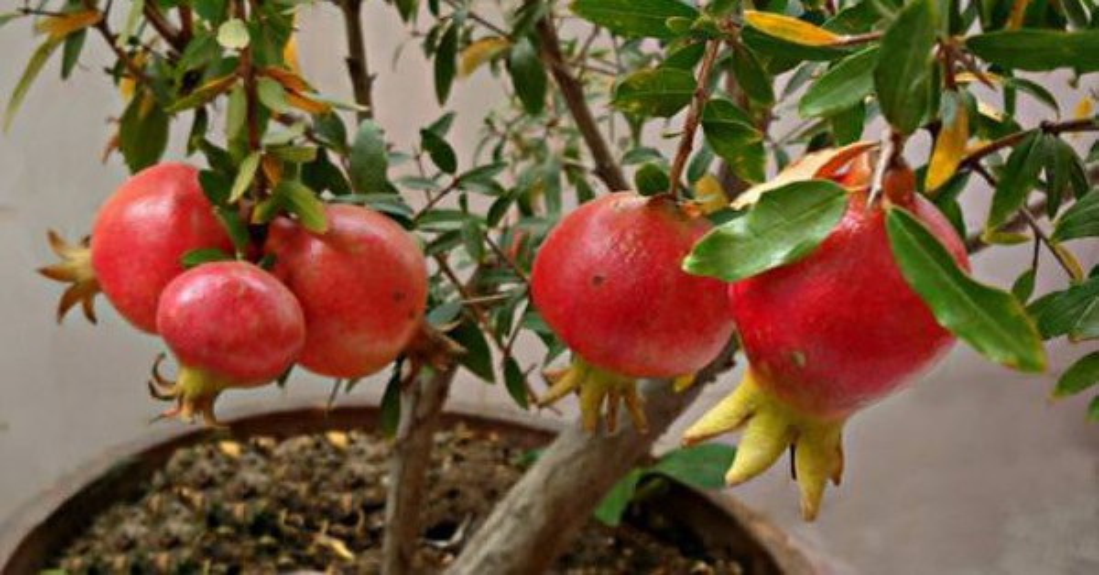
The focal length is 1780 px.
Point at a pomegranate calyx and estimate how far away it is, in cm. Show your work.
Location: (775, 440)
Endpoints: (713, 407), (841, 475)
Apparent size = sqrt((841 - 713)^2 + (475 - 407)^2) = 145 px
Actual size: about 3.6 cm
Distance from the camera = focal length * actual size / apparent size = 1780 * 3.6 / 145 = 44.2 cm
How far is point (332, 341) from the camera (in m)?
0.52
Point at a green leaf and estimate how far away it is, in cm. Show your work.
Location: (964, 297)
Endpoints: (887, 224), (1041, 370)
Apparent size = sqrt((1041 - 887)^2 + (370 - 224)^2) = 212 px
Actual size: about 4.6 cm
Distance from the camera = focal length * actual size / apparent size = 1780 * 4.6 / 212 = 38.6 cm
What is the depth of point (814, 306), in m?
0.41
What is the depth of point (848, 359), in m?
0.41
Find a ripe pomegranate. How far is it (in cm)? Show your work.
Location: (830, 337)
Endpoints: (742, 480), (914, 180)
Apparent size = sqrt((914 - 742)^2 + (480 - 180)^2) = 346 px
Actual size: about 8.0 cm
Distance from the camera = focal length * actual size / apparent size = 1780 * 8.0 / 346 = 41.2 cm
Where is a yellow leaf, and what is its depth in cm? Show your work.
Location: (806, 171)
Endpoints: (733, 202), (872, 141)
Apparent size = sqrt((872 - 733)^2 + (202 - 141)^2) = 152 px
Actual size: about 3.8 cm
Distance from the camera = focal length * actual size / apparent size = 1780 * 3.8 / 152 = 44.5 cm
